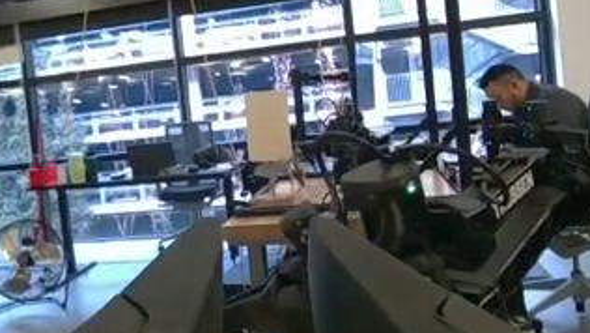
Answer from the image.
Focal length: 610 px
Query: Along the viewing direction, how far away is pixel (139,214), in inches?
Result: Around 175.2 in
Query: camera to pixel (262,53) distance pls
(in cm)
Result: Around 441.0 cm
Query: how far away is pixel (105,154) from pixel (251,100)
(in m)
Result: Around 2.439 m
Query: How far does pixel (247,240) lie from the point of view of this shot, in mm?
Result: Around 1904 mm
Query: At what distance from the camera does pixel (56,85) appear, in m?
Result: Around 4.565 m
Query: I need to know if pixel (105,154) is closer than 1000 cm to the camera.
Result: Yes
